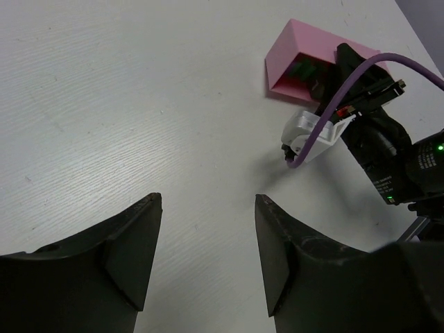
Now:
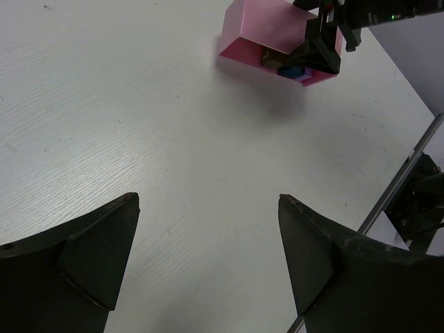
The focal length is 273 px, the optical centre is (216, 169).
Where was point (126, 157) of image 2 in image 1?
[163, 148]
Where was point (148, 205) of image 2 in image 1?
[180, 197]
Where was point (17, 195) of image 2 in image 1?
[59, 173]
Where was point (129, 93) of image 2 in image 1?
[173, 85]
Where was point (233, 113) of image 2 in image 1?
[272, 116]
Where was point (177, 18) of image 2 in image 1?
[227, 15]
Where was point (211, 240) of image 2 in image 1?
[236, 241]
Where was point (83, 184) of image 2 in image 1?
[120, 169]
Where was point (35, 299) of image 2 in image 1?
on the gripper
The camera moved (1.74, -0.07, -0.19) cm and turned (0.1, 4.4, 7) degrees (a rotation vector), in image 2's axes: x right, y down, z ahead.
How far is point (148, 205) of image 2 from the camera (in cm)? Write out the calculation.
Same point in image 1: (180, 197)
Lens distortion: small
Without the rotation = (180, 197) rotated by (-0.1, -4.4, -7) degrees = (162, 203)
Parallax in x = 162 − 148 = 14 px
Pixels from centre = 162 − 216 = -54 px
Depth = (focal length × move right − pixels from centre × move ahead) ÷ parallax = (273 × 1.74 − (-54) × (-0.19)) ÷ 14 = (475.02 − 10.26) ÷ 14 = 464.76 ÷ 14 = 33.2 cm
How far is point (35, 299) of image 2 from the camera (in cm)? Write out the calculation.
Same point in image 1: it moves with the camera, so can't triangulate
Depth by eye ≈ 6.7 cm
